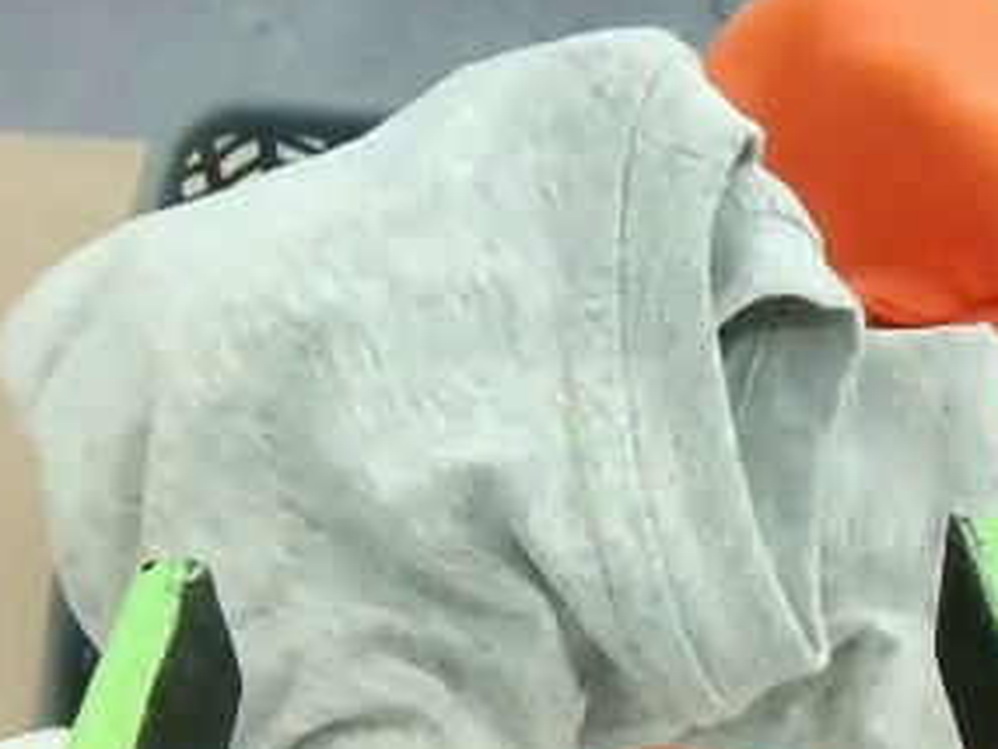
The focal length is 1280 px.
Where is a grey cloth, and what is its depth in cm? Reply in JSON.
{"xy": [513, 404], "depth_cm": 19.2}
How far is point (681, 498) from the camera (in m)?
0.19
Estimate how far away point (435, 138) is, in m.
0.22
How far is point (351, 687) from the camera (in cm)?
17.9
